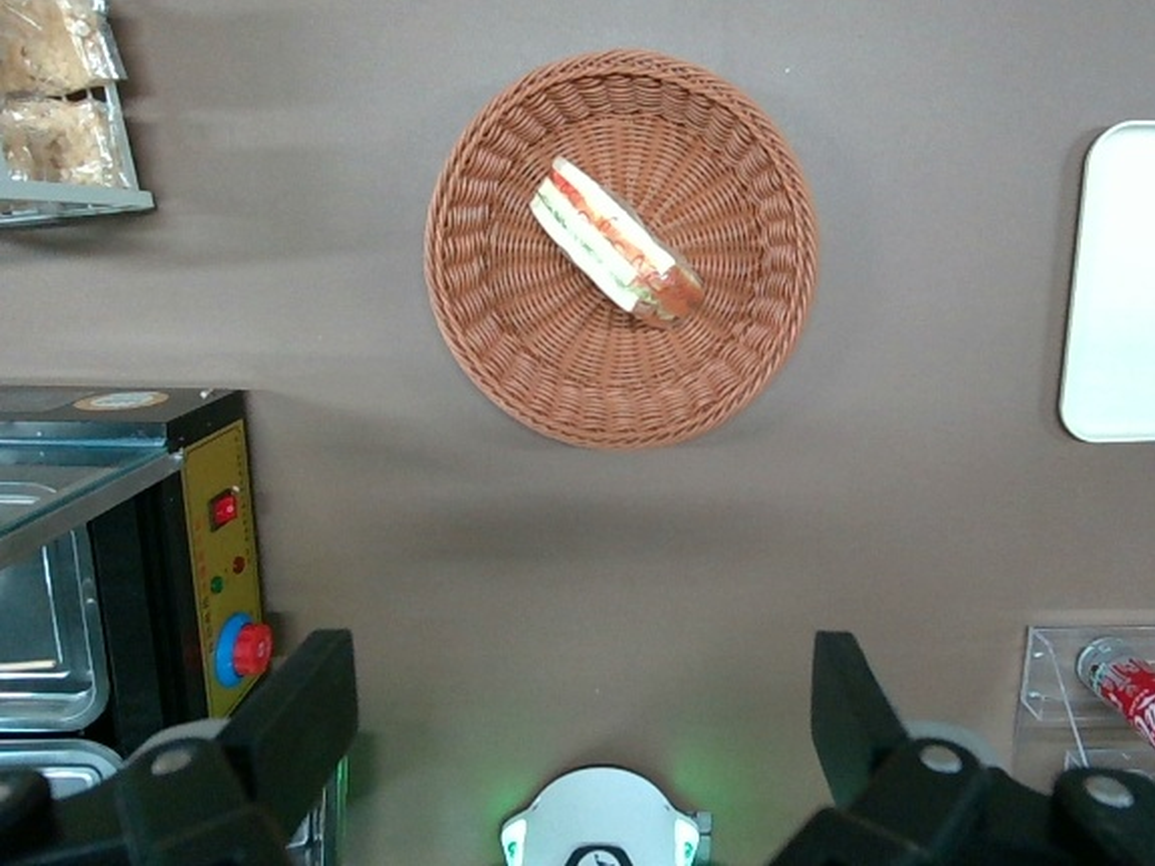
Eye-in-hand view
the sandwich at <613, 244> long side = 147 mm
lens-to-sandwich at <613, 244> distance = 530 mm
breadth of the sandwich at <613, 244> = 52 mm
